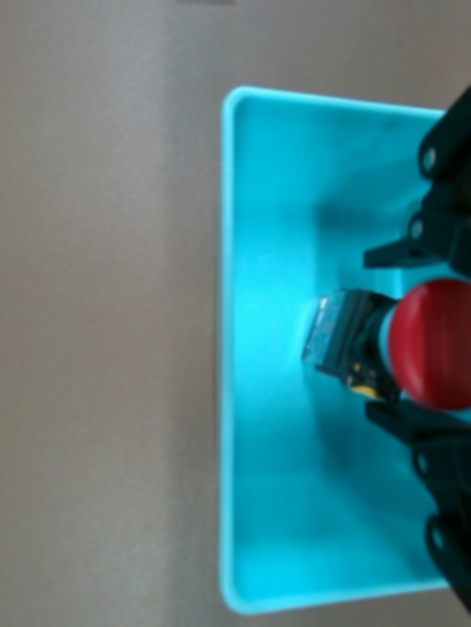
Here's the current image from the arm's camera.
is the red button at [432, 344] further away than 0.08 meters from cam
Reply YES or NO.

YES

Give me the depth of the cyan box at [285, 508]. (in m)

About 0.142 meters

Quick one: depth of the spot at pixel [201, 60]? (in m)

About 0.179 meters

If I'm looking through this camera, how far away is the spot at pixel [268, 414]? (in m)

About 0.173 meters

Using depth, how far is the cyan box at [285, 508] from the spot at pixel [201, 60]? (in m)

About 0.200 meters

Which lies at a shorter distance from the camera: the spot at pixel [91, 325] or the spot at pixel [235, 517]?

The spot at pixel [235, 517]

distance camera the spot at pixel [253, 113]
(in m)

About 0.114 meters

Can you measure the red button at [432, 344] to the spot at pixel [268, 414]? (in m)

About 0.089 meters

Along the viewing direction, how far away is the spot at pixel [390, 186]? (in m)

About 0.166 meters

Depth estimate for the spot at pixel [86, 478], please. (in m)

About 0.157 meters

